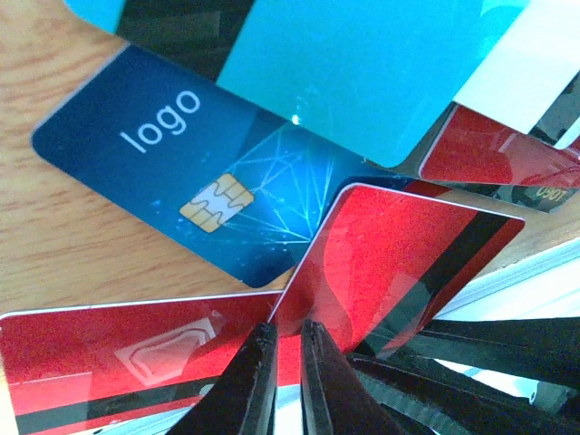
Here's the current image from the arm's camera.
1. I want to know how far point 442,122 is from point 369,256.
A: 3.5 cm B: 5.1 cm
A
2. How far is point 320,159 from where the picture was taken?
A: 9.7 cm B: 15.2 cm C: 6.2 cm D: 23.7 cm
C
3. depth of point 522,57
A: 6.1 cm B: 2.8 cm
A
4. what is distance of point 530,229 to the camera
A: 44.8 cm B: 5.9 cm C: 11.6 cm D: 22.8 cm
C
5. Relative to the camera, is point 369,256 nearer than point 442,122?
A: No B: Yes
A
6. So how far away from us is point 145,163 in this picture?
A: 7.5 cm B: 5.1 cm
B
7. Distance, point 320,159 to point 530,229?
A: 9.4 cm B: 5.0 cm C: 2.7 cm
A
